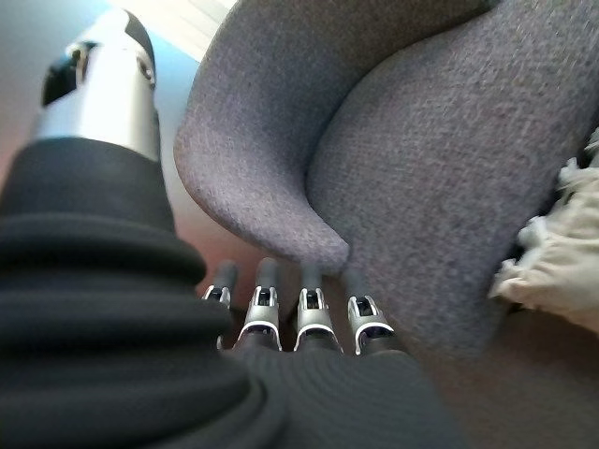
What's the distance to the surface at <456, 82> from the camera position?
51.6 cm.
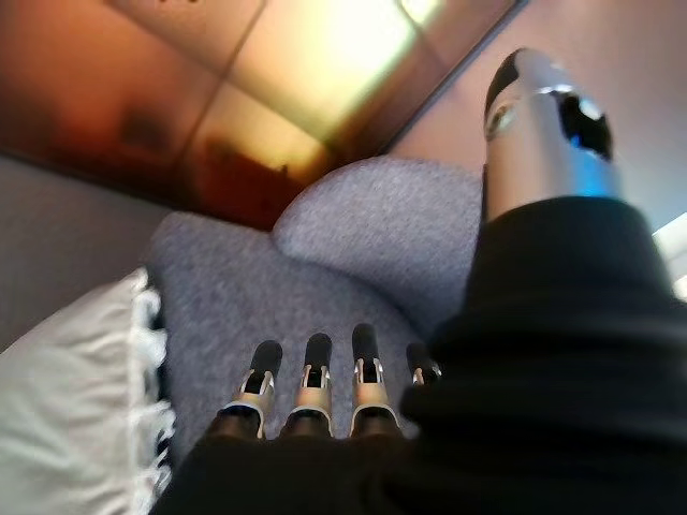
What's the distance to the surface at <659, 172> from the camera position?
73.0 cm.
